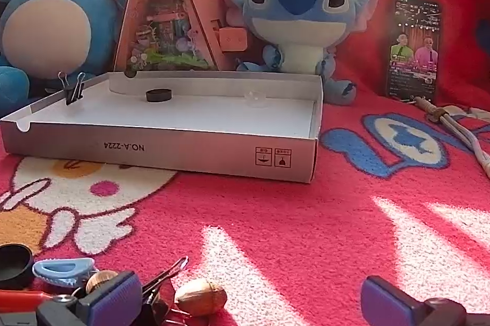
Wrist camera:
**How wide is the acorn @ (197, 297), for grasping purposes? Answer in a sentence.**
The breadth of the acorn @ (197, 297) is about 0.9 inches.

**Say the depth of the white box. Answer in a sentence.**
By my estimate, the white box is 11.3 inches from the camera.

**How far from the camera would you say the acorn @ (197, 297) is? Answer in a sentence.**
The acorn @ (197, 297) lies at roughly 6.6 inches from the camera.

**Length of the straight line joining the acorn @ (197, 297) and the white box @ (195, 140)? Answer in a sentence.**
The real-world distance between the acorn @ (197, 297) and the white box @ (195, 140) is approximately 5.8 inches.

